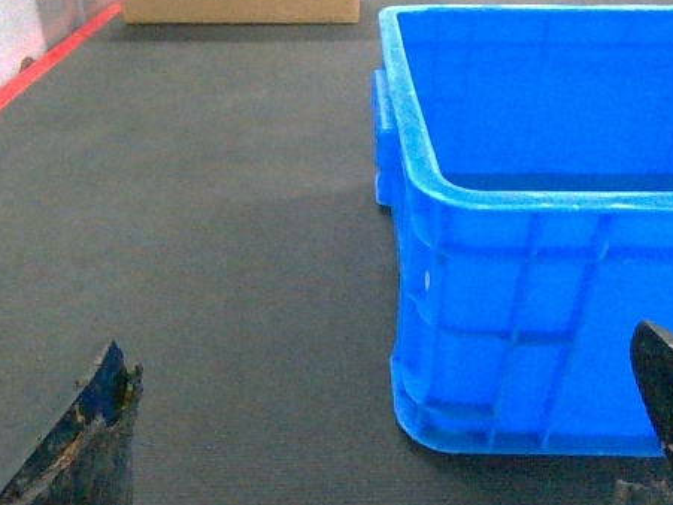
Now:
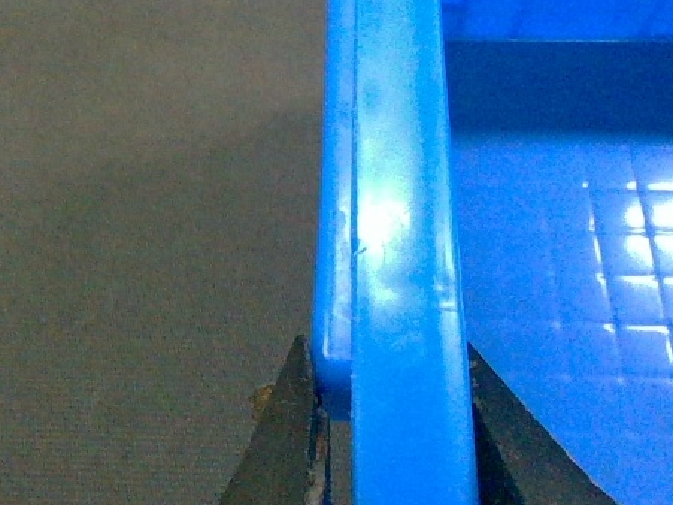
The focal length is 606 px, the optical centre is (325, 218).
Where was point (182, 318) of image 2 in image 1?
[276, 263]
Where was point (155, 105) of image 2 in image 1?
[243, 187]
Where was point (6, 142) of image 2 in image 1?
[155, 205]
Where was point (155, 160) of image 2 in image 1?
[247, 207]
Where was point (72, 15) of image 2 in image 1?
[183, 155]
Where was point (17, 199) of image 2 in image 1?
[167, 226]
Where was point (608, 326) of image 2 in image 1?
hidden
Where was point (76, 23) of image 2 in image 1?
[187, 158]
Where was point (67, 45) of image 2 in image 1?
[183, 167]
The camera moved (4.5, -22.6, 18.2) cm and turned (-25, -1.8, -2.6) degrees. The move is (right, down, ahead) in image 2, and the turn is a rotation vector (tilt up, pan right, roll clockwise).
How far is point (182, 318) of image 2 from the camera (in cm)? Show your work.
Same point in image 1: (276, 263)
Lens distortion: small
Without the rotation = (276, 263) rotated by (25, 1.8, 2.6) degrees = (297, -13)
Disparity in y = -13 - 318 = -331 px
Pixels from centre = -13 - 218 = -231 px
Depth = (focal length * move down - pixels from centre * move ahead) / disparity = (606 * (-22.6) - (-231) * 18.2) / (-331) = (-13695.6 - (-4204.2)) / (-331) = -9491.4 / (-331) = 28.7 cm
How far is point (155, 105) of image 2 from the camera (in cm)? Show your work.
Same point in image 1: (243, 187)
Lens distortion: small
Without the rotation = (243, 187) rotated by (25, 1.8, 2.6) degrees = (261, -106)
Disparity in y = -106 - 105 = -211 px
Pixels from centre = -106 - 218 = -324 px
Depth = (focal length * move down - pixels from centre * move ahead) / disparity = (606 * (-22.6) - (-324) * 18.2) / (-211) = (-13695.6 - (-5896.8)) / (-211) = -7798.8 / (-211) = 37.0 cm
